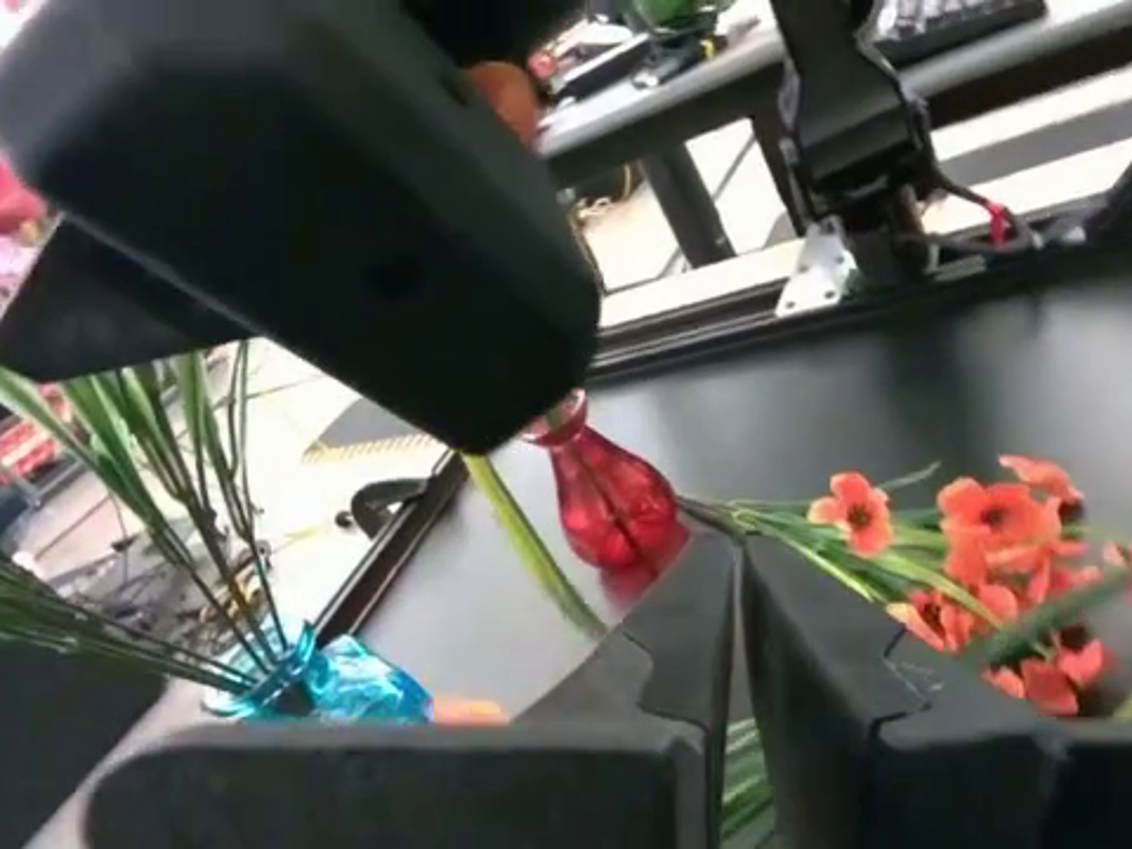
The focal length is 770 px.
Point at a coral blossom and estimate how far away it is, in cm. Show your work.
Position in the image: (857, 508)
Edge pixels: (833, 495), (890, 537)
Size in pixels = sqrt((890 - 833)^2 + (537 - 495)^2) = 71 px
True size: about 2.9 cm
Depth = focal length * true size / size in pixels = 770 * 2.9 / 71 = 31.5 cm
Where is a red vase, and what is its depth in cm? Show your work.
Position in the image: (621, 517)
Edge pixels: (564, 529), (640, 458)
Size in pixels = sqrt((640 - 564)^2 + (529 - 458)^2) = 104 px
True size: about 6.0 cm
Depth = focal length * true size / size in pixels = 770 * 6.0 / 104 = 44.4 cm
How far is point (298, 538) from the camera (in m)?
2.75
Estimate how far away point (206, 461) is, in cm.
26.8
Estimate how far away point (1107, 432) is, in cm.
36.4
